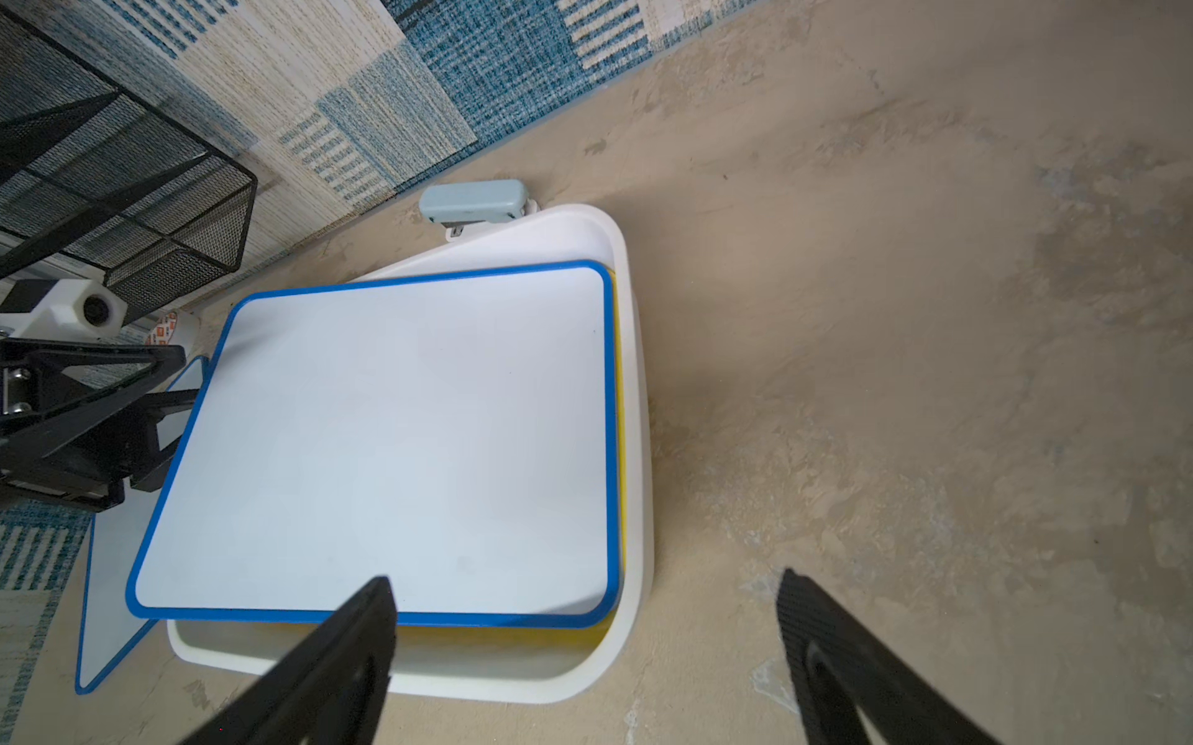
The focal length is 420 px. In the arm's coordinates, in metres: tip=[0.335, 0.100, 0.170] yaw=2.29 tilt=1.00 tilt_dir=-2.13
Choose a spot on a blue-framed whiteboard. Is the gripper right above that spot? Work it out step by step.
Blue-framed whiteboard: pixel (388, 438)
Spot straight below the gripper: (713, 602)
Error right in the picture ≈ -0.163 m
Error up in the picture ≈ 0.079 m
Picture right, in the arm's axes = (cos(yaw), sin(yaw)) = (cos(2.29), sin(2.29)) = (-0.659, 0.752)
Picture up, in the arm's axes = (-sin(yaw), cos(yaw)) = (-0.752, -0.659)
Move = error right · picture right + error up · picture up = -0.163 · (-0.659, 0.752) + 0.079 · (-0.752, -0.659) = (0.048, -0.175) m
Goal = tip + move = (0.335, 0.100) + (0.048, -0.175) = (0.383, -0.075) m
Length of the move = √(0.048² + (-0.175)²) = 0.181 m
Lined up (within 0.02 m)? 0.181 ≥ 0.02, so no
